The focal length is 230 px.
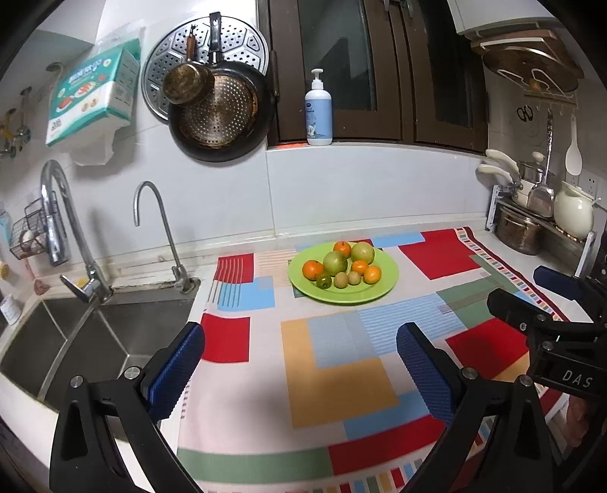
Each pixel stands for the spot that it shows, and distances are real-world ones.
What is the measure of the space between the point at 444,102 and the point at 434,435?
799 mm

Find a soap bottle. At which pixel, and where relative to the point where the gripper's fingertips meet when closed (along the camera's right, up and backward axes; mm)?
(318, 110), offset (38, 354, -302)

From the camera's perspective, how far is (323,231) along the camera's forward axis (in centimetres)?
56.1

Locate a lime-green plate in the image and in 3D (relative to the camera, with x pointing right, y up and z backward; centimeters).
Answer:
(342, 298), at (6.9, -6.8, -38.1)

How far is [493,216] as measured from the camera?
578mm

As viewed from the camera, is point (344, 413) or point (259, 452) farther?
point (344, 413)

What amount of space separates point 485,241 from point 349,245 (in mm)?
470

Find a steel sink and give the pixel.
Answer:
(95, 334)

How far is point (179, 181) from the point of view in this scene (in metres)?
0.456

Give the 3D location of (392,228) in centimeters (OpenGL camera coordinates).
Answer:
(23.8, 7.6, -57.2)

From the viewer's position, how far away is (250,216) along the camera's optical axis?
52.6 centimetres

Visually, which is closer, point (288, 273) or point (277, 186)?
point (288, 273)

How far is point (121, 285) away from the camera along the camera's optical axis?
0.491 m

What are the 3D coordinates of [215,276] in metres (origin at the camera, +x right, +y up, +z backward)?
(-0.178, -0.040, -0.464)

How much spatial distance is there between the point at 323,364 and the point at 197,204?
0.429 meters

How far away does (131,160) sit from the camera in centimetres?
40.5

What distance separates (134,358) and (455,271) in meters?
0.860

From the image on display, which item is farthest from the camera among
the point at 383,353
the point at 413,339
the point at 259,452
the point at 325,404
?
the point at 383,353

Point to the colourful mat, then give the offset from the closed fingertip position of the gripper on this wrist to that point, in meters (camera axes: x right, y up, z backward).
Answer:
(342,379), offset (0.052, -0.118, -0.130)

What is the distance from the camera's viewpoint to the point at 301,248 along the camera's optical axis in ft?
1.825

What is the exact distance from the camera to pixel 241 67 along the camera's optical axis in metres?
0.333
